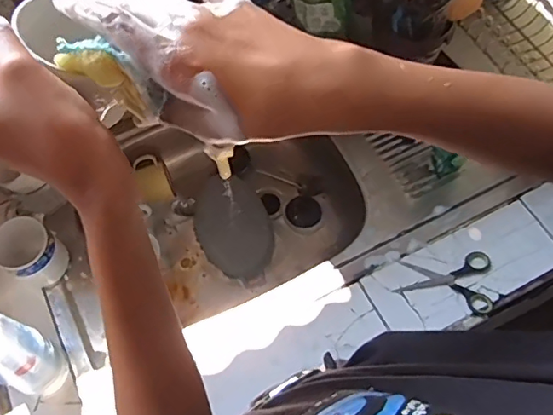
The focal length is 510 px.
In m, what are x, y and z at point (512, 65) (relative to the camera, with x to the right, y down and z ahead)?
(0.390, -0.236, 0.894)

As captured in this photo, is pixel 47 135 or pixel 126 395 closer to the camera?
pixel 47 135

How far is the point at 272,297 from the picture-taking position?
0.779m

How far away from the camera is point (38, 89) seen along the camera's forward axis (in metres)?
0.267

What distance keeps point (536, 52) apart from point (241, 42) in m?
0.833

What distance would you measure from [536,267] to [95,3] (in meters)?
0.727

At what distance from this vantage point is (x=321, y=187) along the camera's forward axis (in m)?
0.987

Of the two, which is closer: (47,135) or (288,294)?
(47,135)

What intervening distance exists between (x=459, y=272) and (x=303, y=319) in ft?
0.814

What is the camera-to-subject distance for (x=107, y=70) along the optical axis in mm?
291

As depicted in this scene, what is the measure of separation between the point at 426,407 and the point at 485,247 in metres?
0.572

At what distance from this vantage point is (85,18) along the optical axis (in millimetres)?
286

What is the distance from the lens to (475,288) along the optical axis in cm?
78.1

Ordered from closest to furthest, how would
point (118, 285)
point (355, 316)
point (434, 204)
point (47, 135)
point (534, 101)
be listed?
1. point (47, 135)
2. point (118, 285)
3. point (534, 101)
4. point (355, 316)
5. point (434, 204)

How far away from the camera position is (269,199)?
97.3 cm

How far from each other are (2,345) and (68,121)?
0.415 meters

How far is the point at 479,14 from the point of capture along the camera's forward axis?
0.941 meters

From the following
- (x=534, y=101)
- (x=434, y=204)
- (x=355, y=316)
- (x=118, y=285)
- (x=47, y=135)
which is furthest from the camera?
(x=434, y=204)

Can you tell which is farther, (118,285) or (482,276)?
(482,276)

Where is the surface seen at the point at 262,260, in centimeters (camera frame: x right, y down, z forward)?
(-2.7, 9.4, 88.9)

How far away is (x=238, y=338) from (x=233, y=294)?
0.483 ft

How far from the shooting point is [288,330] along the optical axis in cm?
74.0

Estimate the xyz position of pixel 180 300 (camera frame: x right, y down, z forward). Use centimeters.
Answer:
(-17.3, 16.6, 88.7)
